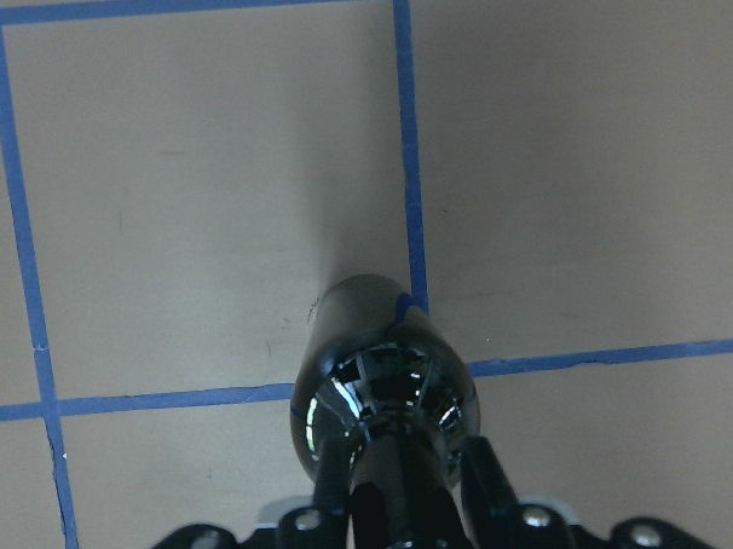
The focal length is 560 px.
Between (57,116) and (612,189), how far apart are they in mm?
344

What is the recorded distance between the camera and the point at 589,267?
1.189 ft

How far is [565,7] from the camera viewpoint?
0.34 metres

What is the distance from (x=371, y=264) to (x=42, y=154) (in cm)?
21.0

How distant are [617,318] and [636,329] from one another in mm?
16

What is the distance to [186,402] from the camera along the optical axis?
1.184 feet

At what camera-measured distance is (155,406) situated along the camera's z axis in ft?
1.18

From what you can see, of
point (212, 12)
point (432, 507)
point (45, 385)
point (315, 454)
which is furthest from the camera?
point (45, 385)

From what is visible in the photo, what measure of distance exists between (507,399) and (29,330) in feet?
1.01

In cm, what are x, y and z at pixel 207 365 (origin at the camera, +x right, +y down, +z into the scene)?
(-10.2, 5.8, 35.8)

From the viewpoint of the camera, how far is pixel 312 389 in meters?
0.20

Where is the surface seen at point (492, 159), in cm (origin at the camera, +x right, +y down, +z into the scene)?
(7.9, -7.2, 34.9)

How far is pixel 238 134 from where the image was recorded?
1.109ft

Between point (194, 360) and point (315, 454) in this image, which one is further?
point (194, 360)

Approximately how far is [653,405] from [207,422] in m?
0.30

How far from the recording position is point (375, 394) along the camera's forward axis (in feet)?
0.64

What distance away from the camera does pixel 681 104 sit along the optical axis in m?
0.35

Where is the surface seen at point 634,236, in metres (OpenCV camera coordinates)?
(0.173, -0.025, 0.361)

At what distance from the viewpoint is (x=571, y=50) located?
1.120 feet

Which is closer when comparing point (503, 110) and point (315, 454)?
point (315, 454)

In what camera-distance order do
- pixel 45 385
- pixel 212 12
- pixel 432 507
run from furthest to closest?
1. pixel 45 385
2. pixel 212 12
3. pixel 432 507

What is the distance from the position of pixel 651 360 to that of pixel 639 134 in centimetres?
14.9
